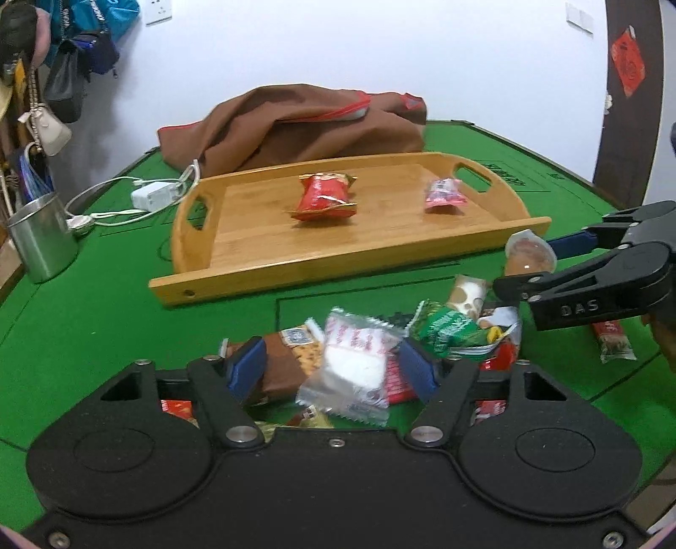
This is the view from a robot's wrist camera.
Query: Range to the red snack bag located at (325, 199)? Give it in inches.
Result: ~11.8 inches
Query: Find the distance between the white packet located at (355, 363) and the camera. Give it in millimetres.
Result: ~152 millimetres
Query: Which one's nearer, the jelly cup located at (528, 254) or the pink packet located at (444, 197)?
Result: the jelly cup
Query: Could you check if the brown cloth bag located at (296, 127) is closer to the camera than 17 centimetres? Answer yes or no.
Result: no
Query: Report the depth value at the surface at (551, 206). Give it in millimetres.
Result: ~375 millimetres
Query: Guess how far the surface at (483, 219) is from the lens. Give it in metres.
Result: ~0.316 metres
